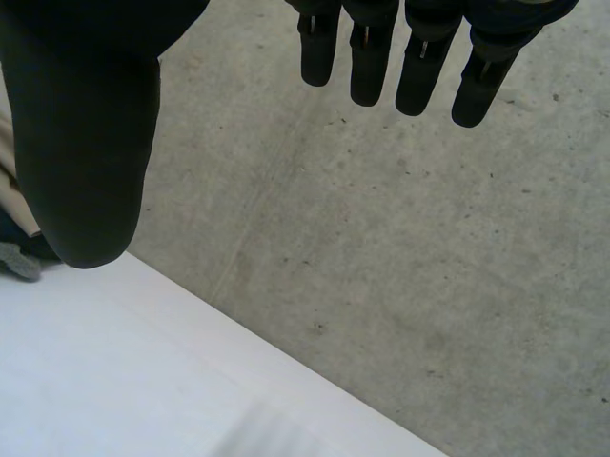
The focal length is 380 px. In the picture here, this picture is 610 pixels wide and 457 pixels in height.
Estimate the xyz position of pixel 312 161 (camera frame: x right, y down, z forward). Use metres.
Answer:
(0.019, -0.117, 0.685)

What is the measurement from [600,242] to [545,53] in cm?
30.8

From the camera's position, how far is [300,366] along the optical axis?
2.207ft

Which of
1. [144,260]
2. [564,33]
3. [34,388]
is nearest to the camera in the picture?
[34,388]

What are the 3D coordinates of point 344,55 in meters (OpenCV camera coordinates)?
(0.077, -0.305, 0.671)

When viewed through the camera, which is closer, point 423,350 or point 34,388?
point 34,388

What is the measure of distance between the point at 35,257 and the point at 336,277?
1.533 ft

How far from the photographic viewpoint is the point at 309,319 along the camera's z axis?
68.6cm

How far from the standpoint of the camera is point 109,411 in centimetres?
37.0

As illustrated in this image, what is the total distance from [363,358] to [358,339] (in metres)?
0.034

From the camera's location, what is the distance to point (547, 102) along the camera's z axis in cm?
58.9

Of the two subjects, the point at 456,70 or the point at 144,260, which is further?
the point at 144,260

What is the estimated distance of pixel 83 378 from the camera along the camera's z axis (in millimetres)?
395

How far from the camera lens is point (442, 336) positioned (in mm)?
627

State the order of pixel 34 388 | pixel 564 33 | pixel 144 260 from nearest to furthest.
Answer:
pixel 34 388 < pixel 564 33 < pixel 144 260

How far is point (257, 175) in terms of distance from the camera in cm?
71.2

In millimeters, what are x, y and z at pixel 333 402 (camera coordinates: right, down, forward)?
(51, 286, 604)

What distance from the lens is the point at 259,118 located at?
2.333 ft

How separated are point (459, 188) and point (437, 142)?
0.284 feet

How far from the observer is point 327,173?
2.224ft

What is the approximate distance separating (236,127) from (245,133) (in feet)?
0.075

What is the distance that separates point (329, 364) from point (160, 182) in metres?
0.487
